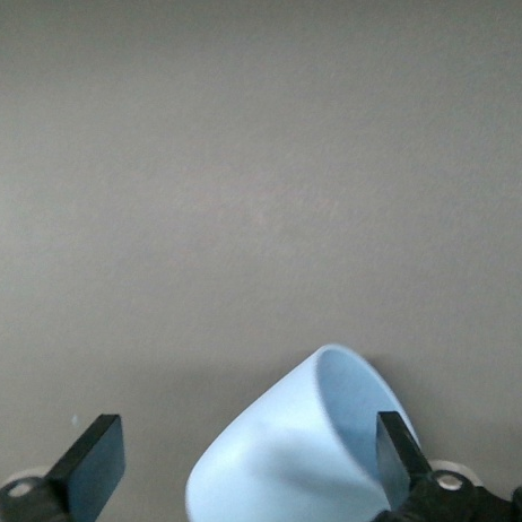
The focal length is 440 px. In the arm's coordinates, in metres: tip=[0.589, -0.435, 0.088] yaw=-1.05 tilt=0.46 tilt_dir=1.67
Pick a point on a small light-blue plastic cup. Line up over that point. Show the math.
Small light-blue plastic cup: pixel (293, 463)
Going straight down, the gripper lands at: (268, 432)
Error right in the picture ≈ 0.011 m
Error up in the picture ≈ -0.011 m
Picture right, in the arm's axes = (cos(yaw), sin(yaw)) = (cos(-1.05), sin(-1.05)) = (0.498, -0.867)
Picture up, in the arm's axes = (-sin(yaw), cos(yaw)) = (0.867, 0.498)
Move = error right · picture right + error up · picture up = 0.011 · (0.498, -0.867) + (-0.011) · (0.867, 0.498) = (-0.004, -0.015) m
New position = tip + move = (0.589, -0.435) + (-0.004, -0.015) = (0.585, -0.450) m
Distance to move = √((-0.004)² + (-0.015)²) = 0.016 m
Lined up before the move (within 0.02 m)? 0.016 < 0.02, so yes
